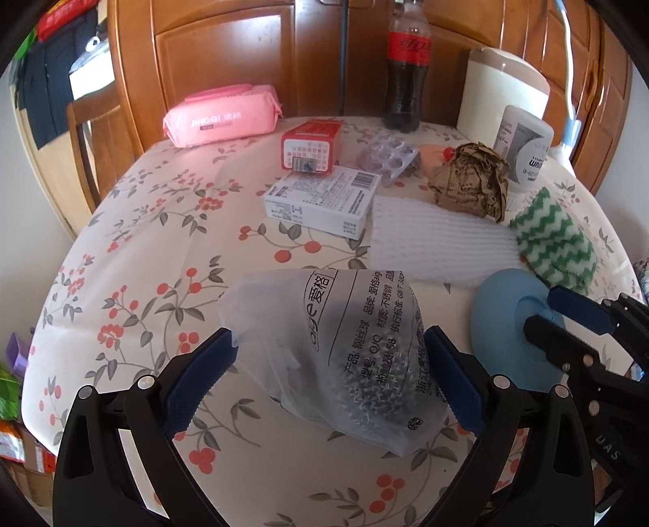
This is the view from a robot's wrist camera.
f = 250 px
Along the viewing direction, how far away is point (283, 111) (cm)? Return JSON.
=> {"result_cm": 36.6}
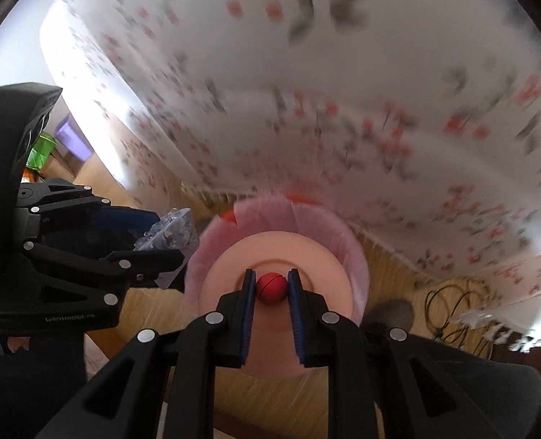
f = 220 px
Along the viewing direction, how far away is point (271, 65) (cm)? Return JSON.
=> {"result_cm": 12.6}
